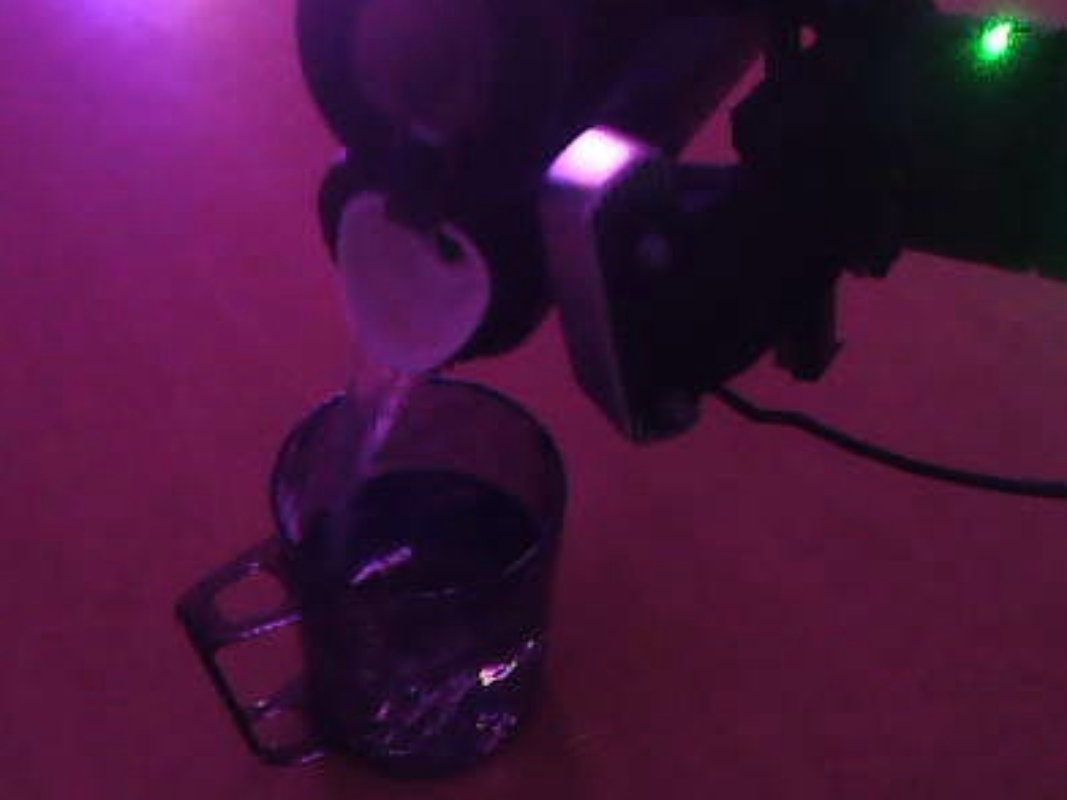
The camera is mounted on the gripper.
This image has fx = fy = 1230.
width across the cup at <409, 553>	3 inches
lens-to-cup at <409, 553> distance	14 inches
